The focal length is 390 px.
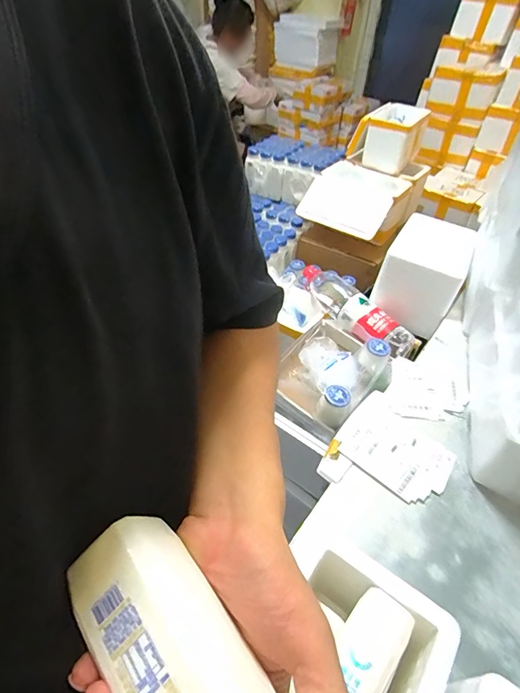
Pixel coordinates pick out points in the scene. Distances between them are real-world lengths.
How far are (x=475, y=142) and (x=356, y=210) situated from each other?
90.7 centimetres

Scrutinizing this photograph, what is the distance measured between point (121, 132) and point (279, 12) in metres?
2.76

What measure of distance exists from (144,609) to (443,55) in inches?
86.45

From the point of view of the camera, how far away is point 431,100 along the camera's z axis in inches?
63.17

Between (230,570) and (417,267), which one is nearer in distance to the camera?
(230,570)

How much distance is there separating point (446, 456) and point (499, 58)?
1745 millimetres

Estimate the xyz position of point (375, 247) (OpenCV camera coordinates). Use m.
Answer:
(0.341, -0.291, 1.160)

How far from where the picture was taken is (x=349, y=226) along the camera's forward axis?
111.2 cm

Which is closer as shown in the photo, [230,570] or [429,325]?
[230,570]

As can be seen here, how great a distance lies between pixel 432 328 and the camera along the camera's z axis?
91.5 cm

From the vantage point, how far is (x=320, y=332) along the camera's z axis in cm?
89.7

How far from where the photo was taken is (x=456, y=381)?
0.74 m

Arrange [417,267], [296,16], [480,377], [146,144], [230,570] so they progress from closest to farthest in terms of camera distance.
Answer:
1. [146,144]
2. [230,570]
3. [480,377]
4. [417,267]
5. [296,16]

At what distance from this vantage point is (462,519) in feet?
1.87

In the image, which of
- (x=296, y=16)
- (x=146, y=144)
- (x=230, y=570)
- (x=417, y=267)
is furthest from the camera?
(x=296, y=16)

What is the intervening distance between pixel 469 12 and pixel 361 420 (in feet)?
6.07

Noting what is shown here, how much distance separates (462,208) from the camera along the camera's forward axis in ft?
4.96

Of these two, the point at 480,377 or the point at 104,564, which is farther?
the point at 480,377

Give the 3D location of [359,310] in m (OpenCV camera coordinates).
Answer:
(0.230, -0.082, 0.903)

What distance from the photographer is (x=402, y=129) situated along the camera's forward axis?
3.642ft

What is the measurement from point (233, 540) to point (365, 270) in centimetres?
106.3

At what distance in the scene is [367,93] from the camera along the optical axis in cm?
240.1

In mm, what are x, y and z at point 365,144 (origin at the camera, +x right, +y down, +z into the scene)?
(333, -635, 1234)
